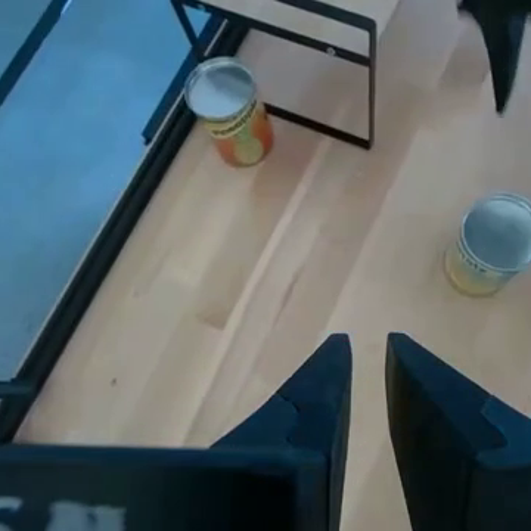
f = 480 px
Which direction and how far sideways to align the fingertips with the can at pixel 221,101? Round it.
Left by 4in.
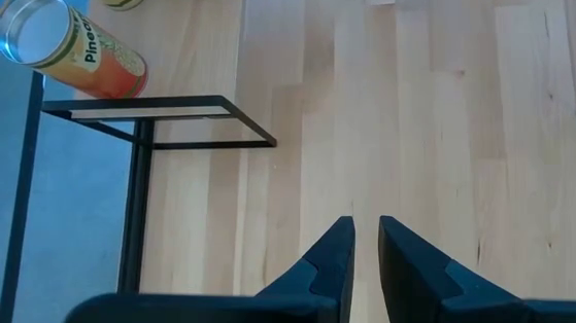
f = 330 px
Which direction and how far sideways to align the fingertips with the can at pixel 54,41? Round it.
Left by 10in.
